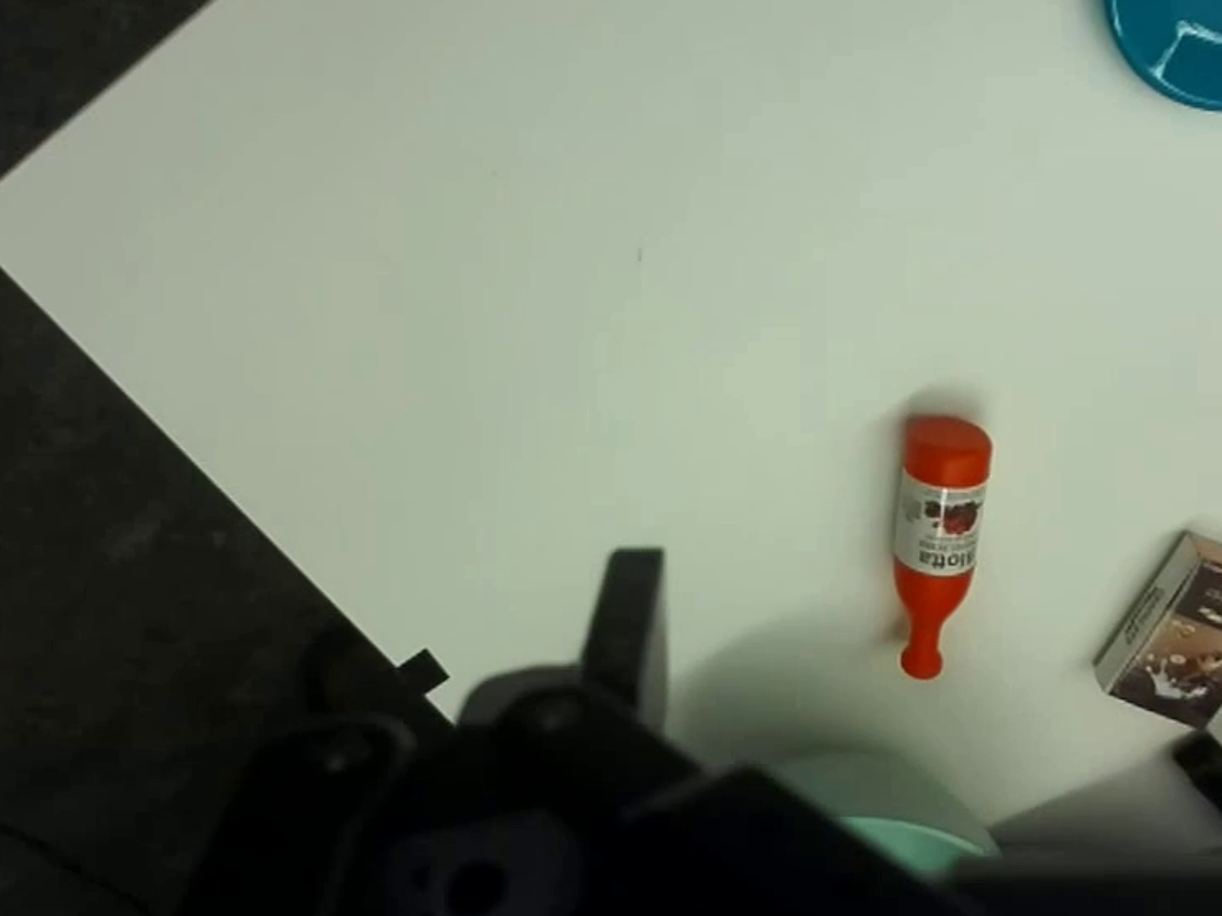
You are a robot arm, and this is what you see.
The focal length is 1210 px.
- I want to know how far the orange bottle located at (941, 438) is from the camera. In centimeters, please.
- about 46.3 centimeters
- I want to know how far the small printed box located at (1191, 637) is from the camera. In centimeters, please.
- about 49.7 centimeters
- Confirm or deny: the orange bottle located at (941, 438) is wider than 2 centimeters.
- yes
